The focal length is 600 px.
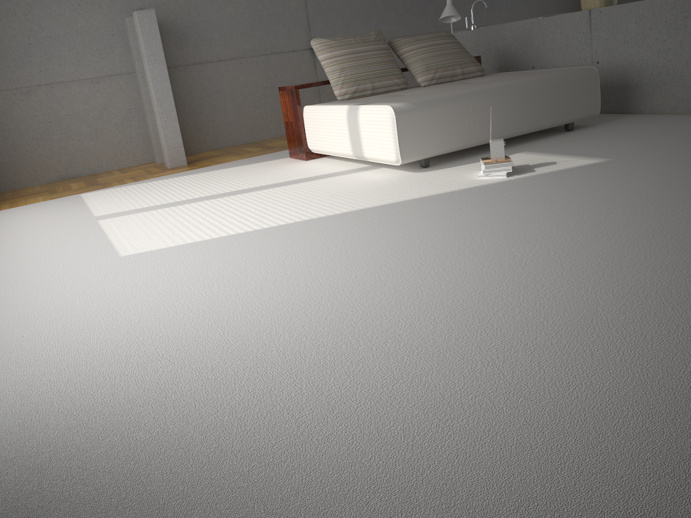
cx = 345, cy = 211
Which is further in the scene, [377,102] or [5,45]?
[5,45]

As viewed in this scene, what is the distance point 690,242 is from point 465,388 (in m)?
1.33

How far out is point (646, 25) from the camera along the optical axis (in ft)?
17.5

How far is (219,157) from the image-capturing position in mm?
6914

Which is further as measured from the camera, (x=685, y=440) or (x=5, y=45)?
(x=5, y=45)

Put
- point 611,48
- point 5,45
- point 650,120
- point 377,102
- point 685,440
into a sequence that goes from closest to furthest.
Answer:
point 685,440, point 377,102, point 650,120, point 611,48, point 5,45

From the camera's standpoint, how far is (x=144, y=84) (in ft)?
22.5

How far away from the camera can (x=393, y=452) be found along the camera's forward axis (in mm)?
1369

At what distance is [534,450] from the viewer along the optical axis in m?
1.31

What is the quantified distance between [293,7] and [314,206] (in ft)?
16.1

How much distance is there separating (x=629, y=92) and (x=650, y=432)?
16.6 feet

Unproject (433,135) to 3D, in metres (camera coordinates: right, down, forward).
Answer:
(0.66, -0.56, 4.44)

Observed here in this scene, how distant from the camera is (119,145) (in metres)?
7.17

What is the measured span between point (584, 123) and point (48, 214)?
478 centimetres

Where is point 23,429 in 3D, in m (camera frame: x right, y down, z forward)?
(-0.92, 0.62, 1.70)

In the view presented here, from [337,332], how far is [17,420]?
0.99m

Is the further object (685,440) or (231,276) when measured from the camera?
(231,276)

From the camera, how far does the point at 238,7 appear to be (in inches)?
299

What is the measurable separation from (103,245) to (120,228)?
1.25ft

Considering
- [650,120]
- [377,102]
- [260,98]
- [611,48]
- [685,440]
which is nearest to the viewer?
[685,440]

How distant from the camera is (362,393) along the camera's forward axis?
5.34ft

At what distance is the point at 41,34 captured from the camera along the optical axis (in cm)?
661

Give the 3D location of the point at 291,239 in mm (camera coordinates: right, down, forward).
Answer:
(-286, 152, 3179)
